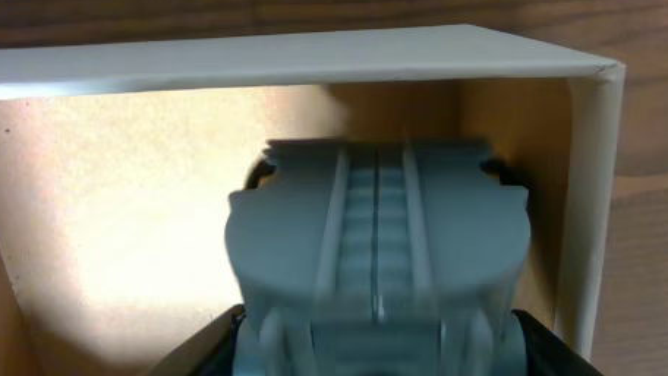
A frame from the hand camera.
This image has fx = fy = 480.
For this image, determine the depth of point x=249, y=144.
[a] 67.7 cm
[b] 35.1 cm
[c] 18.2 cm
[c] 18.2 cm
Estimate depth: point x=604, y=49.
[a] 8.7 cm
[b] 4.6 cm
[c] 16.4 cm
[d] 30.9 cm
[c] 16.4 cm
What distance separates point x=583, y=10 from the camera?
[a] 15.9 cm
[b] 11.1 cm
[a] 15.9 cm
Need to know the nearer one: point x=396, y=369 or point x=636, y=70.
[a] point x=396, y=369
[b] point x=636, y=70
[a] point x=396, y=369
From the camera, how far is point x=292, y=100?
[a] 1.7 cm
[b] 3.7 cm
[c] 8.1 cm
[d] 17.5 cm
[d] 17.5 cm
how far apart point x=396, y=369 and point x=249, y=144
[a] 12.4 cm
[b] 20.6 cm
[a] 12.4 cm
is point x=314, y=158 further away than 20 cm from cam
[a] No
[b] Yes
[a] No
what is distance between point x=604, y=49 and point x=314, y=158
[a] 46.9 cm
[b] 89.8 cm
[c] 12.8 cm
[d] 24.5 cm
[c] 12.8 cm
